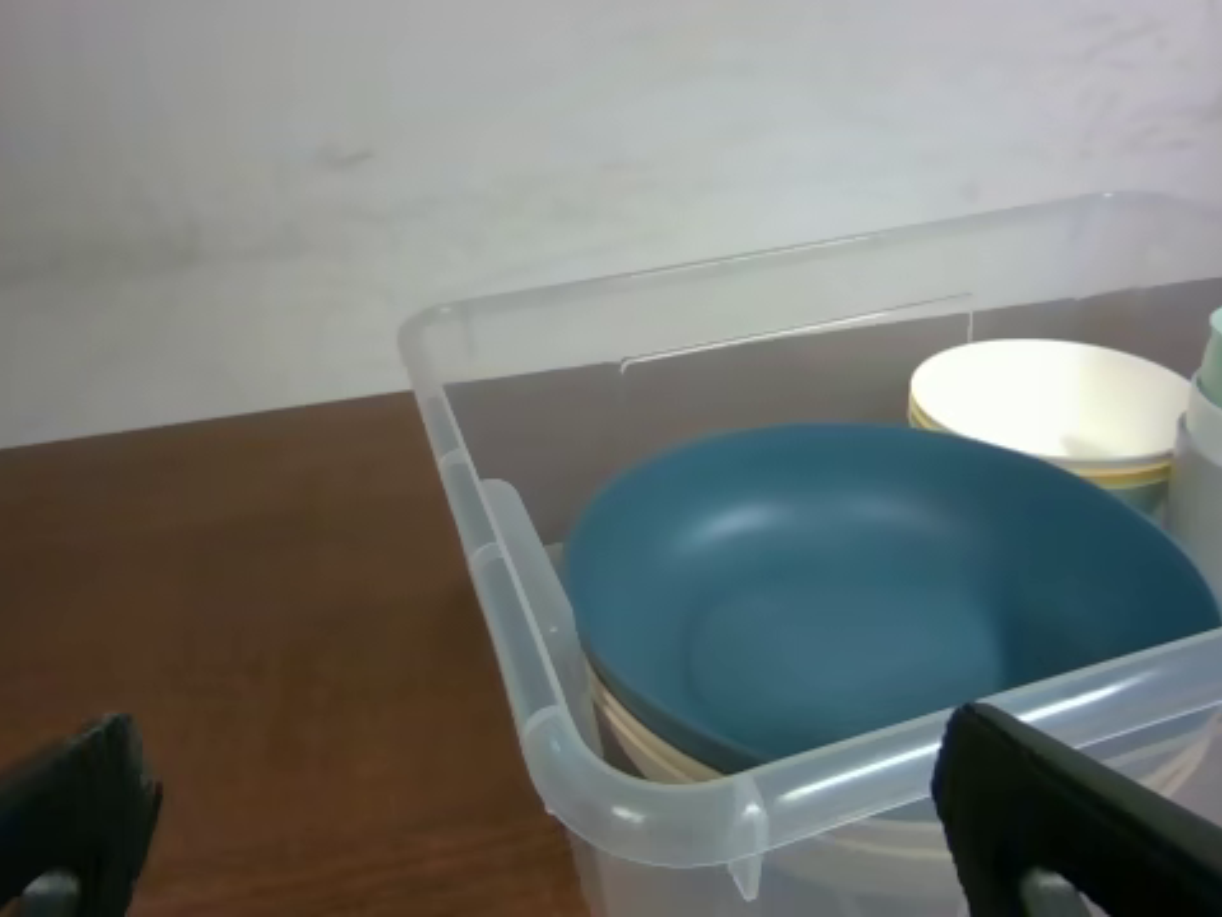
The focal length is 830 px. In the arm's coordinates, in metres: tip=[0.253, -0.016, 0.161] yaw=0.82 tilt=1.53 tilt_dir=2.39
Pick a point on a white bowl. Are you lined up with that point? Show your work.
White bowl: at (1073, 403)
Spot straight below the gripper: below the picture
Offset right in the picture ≈ 0.248 m
Offset up in the picture ≈ 0.301 m
Picture right, in the arm's axes = (cos(yaw), sin(yaw)) = (cos(0.82), sin(0.82)) = (0.682, 0.731)
Picture up, in the arm's axes = (-sin(yaw), cos(yaw)) = (-0.731, 0.682)
Move = offset right × picture right + offset up × picture up = 0.248 × (0.682, 0.731) + 0.301 × (-0.731, 0.682) = (-0.051, 0.387) m
Goal = tip + move = (0.253, -0.016) + (-0.051, 0.387) = (0.202, 0.371) m
Length of the move = √((-0.051)² + 0.387²) = 0.390 m
Lined up (within 0.02 m)? 0.390 ≥ 0.02, so no
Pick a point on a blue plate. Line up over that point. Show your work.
Blue plate: at (836, 574)
Spot straight below the gripper: below the picture
Offset right in the picture ≈ 0.107 m
Offset up in the picture ≈ 0.211 m
Picture right, in the arm's axes = (cos(yaw), sin(yaw)) = (cos(0.82), sin(0.82)) = (0.682, 0.731)
Picture up, in the arm's axes = (-sin(yaw), cos(yaw)) = (-0.731, 0.682)
Move = offset right × picture right + offset up × picture up = 0.107 × (0.682, 0.731) + 0.211 × (-0.731, 0.682) = (-0.081, 0.222) m
Goal = tip + move = (0.253, -0.016) + (-0.081, 0.222) = (0.172, 0.206) m
Length of the move = √((-0.081)² + 0.222²) = 0.236 m
Lined up to begin with (within 0.02 m)? 0.236 ≥ 0.02, so no
